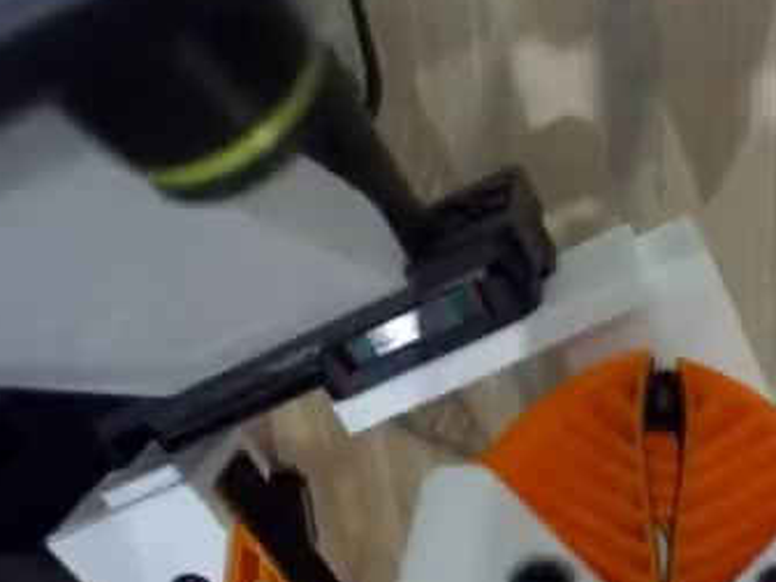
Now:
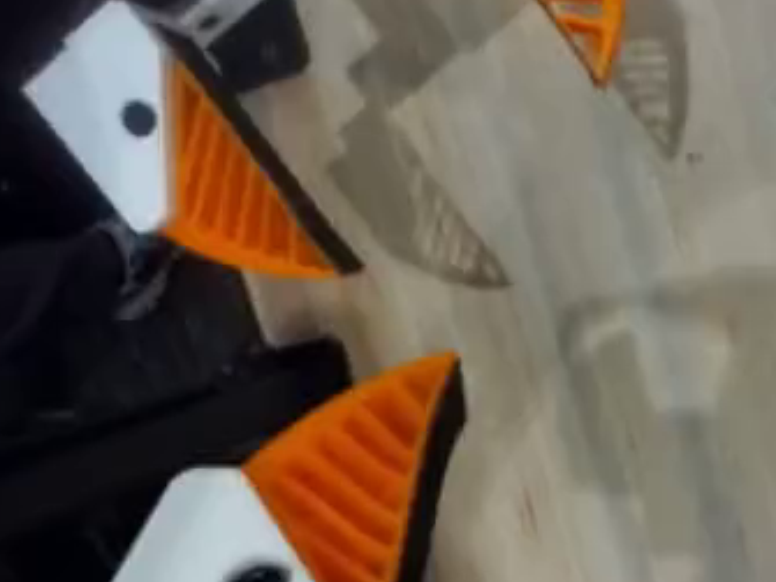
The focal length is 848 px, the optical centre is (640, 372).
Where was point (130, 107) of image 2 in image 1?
[185, 581]
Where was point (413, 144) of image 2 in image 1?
hidden
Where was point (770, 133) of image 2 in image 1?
out of view
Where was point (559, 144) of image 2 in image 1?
hidden
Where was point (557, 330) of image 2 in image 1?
hidden
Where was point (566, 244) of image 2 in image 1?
hidden
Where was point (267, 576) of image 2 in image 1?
on the gripper
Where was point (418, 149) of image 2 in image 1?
hidden
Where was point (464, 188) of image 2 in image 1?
hidden
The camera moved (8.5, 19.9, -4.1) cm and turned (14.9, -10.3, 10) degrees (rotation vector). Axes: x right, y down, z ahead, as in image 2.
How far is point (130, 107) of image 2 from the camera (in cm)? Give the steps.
Same point in image 1: (185, 581)
Lens distortion: small
With the camera's turn undone = (185, 581) rotated by (-14.9, 10.3, -10) degrees = (390, 879)
Parallax in y = 879 - 107 = 772 px
Pixels from centre = 879 - 372 = 507 px
Depth = (focal length * move down - pixels from centre * move ahead) / parallax = (848 * 19.9 - 507 * (-4.1)) / 772 = (16875.2 - (-2078.7)) / 772 = 18953.9 / 772 = 24.6 cm
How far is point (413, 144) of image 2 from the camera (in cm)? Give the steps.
Same point in image 1: hidden, so can't triangulate
Depth ≈ 42.1 cm
